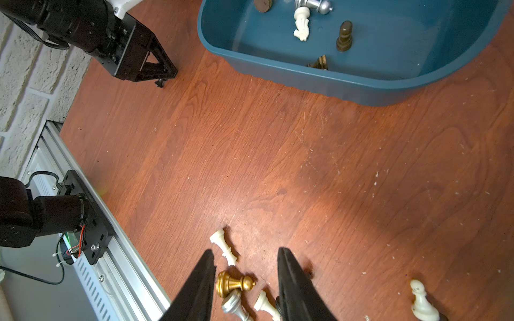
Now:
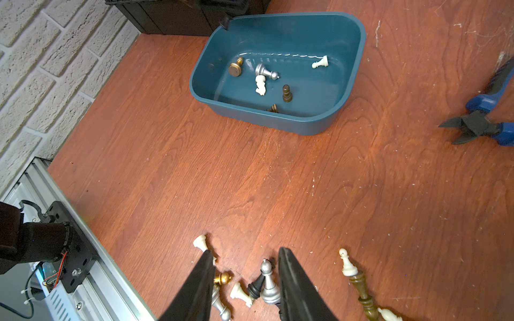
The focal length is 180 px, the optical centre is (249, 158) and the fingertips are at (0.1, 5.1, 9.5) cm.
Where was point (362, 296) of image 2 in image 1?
out of view
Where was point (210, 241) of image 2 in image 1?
[230, 236]
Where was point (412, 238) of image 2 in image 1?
out of view
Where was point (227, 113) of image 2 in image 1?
[251, 70]
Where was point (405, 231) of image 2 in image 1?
out of view
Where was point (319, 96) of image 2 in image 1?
[398, 41]
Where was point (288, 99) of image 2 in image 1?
[346, 47]
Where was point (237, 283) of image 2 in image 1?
[263, 292]
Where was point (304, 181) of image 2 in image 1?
[362, 175]
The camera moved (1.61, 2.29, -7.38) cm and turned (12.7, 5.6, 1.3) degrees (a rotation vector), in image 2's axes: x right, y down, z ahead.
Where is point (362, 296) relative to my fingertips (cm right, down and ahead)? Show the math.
Same point in image 1: out of view, so can't triangulate
Depth by eye ≈ 18.9 cm
Right of the camera ≈ 11.9 cm
Down from the camera ≈ 13.6 cm
Offset = (right, down, depth) - fingertips = (11.9, 13.6, 18.9) - (0.1, 5.1, 9.5) = (11.8, 8.5, 9.4) cm
If I closed now, would that point be between the fingertips? no
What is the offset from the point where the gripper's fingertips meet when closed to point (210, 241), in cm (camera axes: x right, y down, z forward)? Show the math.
Same point in image 1: (230, 236)
Lens distortion: small
With the camera's turn undone = (230, 236) rotated by (-12.7, -5.6, -1.3) degrees = (211, 292)
Disparity in y = 292 - 241 = 51 px
Pixels from centre = 292 - 158 = 134 px
Depth = (focal length * move down - pixels from centre * move ahead) / disparity = (180 * 2.29 - 134 * (-7.38)) / 51 = (412.2 - (-988.92)) / 51 = 1401.12 / 51 = 27.5 cm
Right of the camera ≈ -5.8 cm
Down from the camera ≈ 11.8 cm
Offset = (right, down, depth) - fingertips = (-5.8, 11.8, 27.5) - (0.1, 5.1, 9.5) = (-5.9, 6.7, 18.0) cm
If I closed now, would that point be between the fingertips? no
